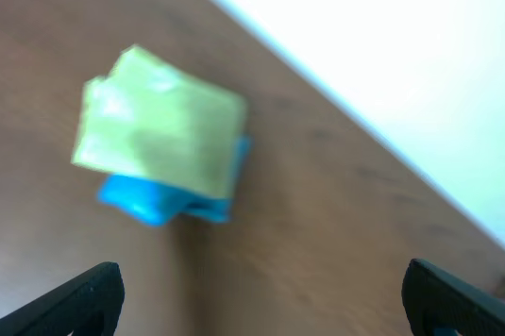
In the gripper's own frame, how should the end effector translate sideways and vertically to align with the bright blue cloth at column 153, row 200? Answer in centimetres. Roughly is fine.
left by 11, then down by 10
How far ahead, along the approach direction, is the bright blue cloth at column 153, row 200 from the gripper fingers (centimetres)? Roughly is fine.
20
